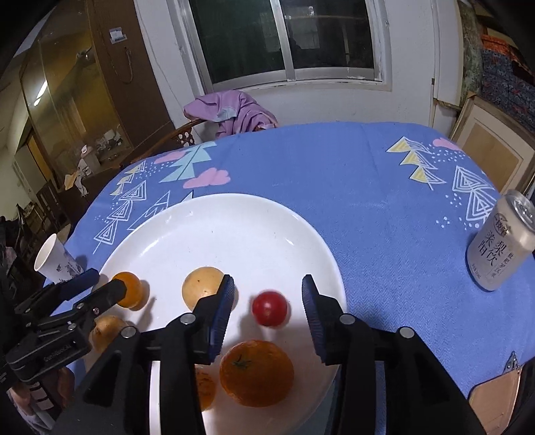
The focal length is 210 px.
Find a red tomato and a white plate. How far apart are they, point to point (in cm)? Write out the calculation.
Red tomato: at (270, 306), depth ≈ 14.0 cm
White plate: at (257, 240), depth ≈ 20.0 cm
Offset across the image ≈ 4.5 cm
Depth offset = 20.0 − 14.0 = 6.0 cm
Straight-line distance = √(offset across the image² + depth offset²) = √(4.5² + 6.0²) = 7.5 cm
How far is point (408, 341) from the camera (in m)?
0.054
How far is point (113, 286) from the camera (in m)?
0.130
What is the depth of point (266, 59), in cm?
92.7
